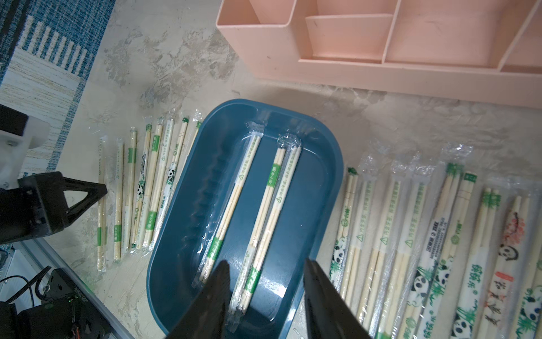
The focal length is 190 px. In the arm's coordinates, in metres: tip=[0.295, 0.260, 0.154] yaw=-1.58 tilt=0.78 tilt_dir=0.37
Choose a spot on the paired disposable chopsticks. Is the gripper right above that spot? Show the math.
Paired disposable chopsticks: pixel (271, 199)
Going straight down, the gripper lands at: (308, 245)
Error right in the image ~ -0.044 m
Error up in the image ~ 0.050 m
Image right, in the arm's axes = (cos(yaw), sin(yaw)) = (cos(-1.58), sin(-1.58)) = (-0.009, -1.000)
Image up, in the arm's axes = (-sin(yaw), cos(yaw)) = (1.000, -0.009)
Move = error right * image right + error up * image up = -0.044 * (-0.009, -1.000) + 0.050 * (1.000, -0.009) = (0.050, 0.044) m
New position = tip + move = (0.295, 0.260) + (0.050, 0.044) = (0.345, 0.304) m
Distance to move = sqrt(0.050**2 + 0.044**2) = 0.067 m
Lined up (within 0.02 m)? 0.067 >= 0.02, so no
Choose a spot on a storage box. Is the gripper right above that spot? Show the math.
Storage box: pixel (311, 199)
Going straight down, the gripper lands at: (308, 245)
Error right in the image ~ 0.006 m
Error up in the image ~ 0.049 m
Image right, in the arm's axes = (cos(yaw), sin(yaw)) = (cos(-1.58), sin(-1.58)) = (-0.009, -1.000)
Image up, in the arm's axes = (-sin(yaw), cos(yaw)) = (1.000, -0.009)
Move = error right * image right + error up * image up = 0.006 * (-0.009, -1.000) + 0.049 * (1.000, -0.009) = (0.049, -0.006) m
New position = tip + move = (0.295, 0.260) + (0.049, -0.006) = (0.344, 0.254) m
Distance to move = sqrt(0.049**2 + (-0.006)**2) = 0.049 m
Lined up (within 0.02 m)? 0.049 >= 0.02, so no
